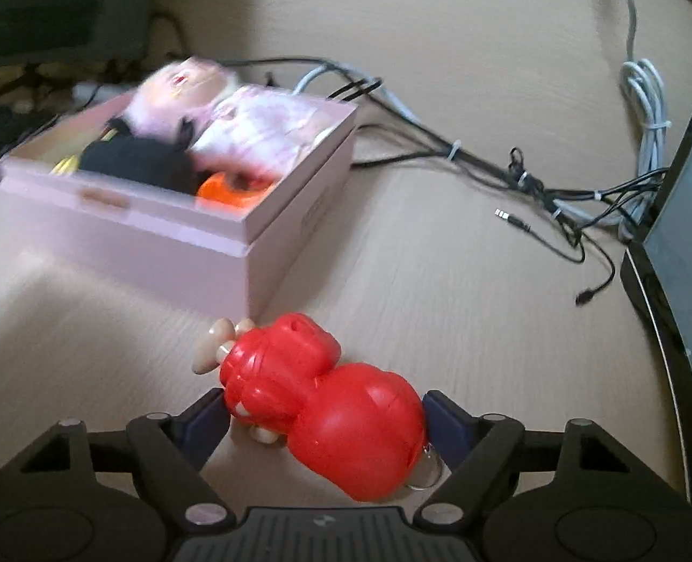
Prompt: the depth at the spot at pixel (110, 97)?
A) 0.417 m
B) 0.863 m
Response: A)

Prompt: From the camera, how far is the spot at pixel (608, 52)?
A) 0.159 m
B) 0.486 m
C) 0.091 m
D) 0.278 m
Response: D)

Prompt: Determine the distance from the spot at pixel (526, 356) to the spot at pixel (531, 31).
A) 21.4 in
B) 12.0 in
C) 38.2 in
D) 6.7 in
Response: B)

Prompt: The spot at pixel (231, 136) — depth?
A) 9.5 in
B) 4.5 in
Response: A)

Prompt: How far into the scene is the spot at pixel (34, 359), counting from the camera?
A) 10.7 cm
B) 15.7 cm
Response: B)

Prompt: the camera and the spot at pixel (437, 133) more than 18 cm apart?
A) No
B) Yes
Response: B)

